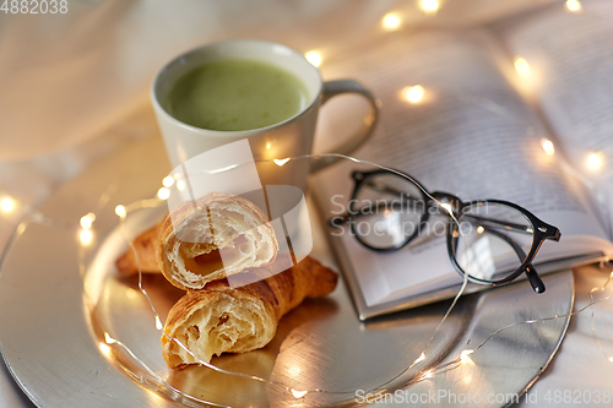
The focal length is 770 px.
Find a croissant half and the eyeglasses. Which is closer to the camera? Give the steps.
Croissant half: pixel (239, 313), depth ≈ 37.6 cm
Eyeglasses: pixel (466, 227), depth ≈ 44.5 cm
Compare the depths: 37.6 < 44.5
Closer: croissant half
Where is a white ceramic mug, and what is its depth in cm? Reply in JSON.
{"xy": [269, 135], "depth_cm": 39.9}
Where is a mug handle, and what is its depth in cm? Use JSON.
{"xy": [361, 134], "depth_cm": 47.4}
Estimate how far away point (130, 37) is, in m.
0.51
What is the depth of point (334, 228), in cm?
46.9
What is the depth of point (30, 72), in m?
0.49
